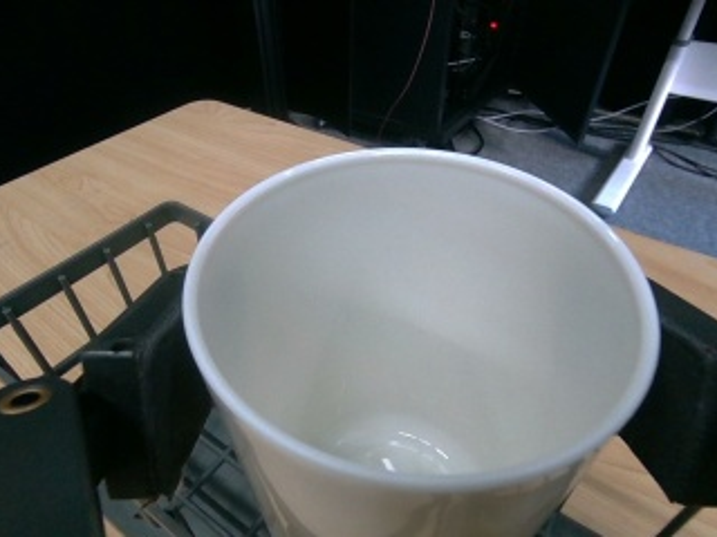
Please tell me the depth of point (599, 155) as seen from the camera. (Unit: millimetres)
Roughly 1625 millimetres.
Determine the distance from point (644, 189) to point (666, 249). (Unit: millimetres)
Roughly 1298 millimetres.
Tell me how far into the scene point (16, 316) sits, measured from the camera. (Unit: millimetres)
Roughly 167 millimetres.
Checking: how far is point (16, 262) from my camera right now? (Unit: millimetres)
Roughly 335 millimetres.
